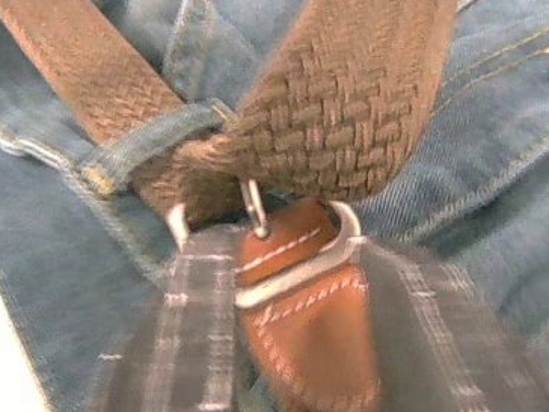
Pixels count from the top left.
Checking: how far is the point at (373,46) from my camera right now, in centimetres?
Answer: 10.8 centimetres
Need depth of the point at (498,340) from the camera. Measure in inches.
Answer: 2.8 inches
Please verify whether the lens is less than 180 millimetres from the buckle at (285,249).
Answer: Yes
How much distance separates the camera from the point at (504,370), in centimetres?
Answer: 6.6 centimetres
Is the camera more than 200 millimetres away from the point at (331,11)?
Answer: No
